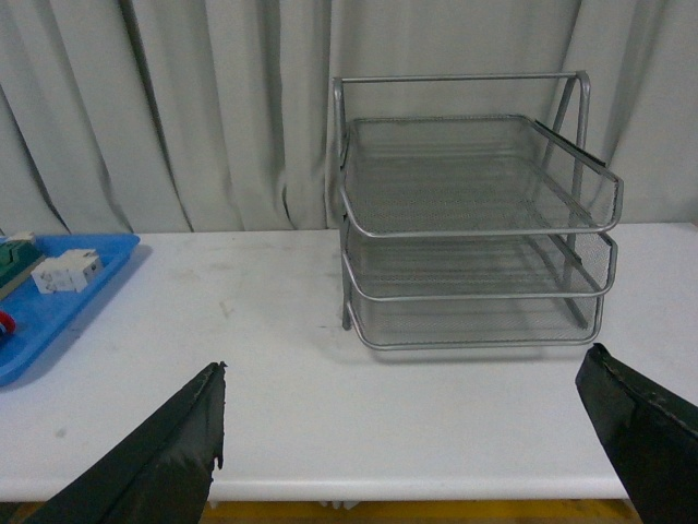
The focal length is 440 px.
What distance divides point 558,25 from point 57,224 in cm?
84.2

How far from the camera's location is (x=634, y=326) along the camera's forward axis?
0.519 meters

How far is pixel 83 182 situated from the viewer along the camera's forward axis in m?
0.698

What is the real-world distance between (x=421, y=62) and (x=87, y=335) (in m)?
0.567

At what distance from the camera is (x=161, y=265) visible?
0.677 metres

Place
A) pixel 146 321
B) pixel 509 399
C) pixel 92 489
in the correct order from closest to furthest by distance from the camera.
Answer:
pixel 92 489 → pixel 509 399 → pixel 146 321

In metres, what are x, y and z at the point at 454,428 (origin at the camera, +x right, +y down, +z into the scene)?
(0.097, 0.150, 0.403)

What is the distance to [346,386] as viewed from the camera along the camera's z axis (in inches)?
17.88

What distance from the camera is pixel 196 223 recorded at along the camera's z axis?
75.5cm

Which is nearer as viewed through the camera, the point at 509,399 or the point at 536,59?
the point at 509,399

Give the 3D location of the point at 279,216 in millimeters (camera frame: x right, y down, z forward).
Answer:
(-119, -86, 740)

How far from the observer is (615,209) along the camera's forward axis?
387 millimetres

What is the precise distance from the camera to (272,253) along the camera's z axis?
2.289 feet

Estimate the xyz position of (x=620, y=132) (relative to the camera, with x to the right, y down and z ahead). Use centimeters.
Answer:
(40.9, -20.4, 65.1)

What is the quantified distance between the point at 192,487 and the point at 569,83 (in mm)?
646

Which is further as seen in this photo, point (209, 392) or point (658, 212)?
point (658, 212)

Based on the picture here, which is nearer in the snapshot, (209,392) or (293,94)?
(209,392)

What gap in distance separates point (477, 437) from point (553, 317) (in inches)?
8.72

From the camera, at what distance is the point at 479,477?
0.359 meters

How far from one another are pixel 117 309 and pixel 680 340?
0.701m

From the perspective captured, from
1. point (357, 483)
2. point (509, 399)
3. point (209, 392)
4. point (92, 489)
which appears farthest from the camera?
point (509, 399)

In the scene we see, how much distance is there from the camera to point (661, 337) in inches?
19.70

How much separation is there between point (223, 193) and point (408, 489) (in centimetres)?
54.1
